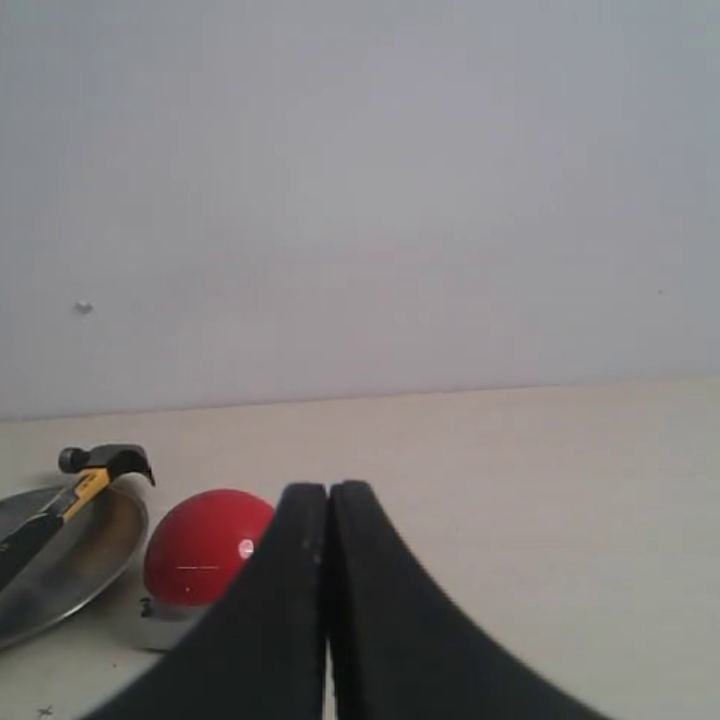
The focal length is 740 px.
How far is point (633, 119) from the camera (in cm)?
60.6
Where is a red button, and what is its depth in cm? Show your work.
Pixel: (204, 545)
Opposite edges: (158, 605), (238, 491)
Apparent span = √((238 - 158)² + (605 - 491)²) = 139 px
True span ≈ 8.1 cm
Depth = focal length × true span / apparent span = 740 × 8.1 / 139 = 43.1 cm
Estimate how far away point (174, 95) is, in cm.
67.7
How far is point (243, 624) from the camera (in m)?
0.077
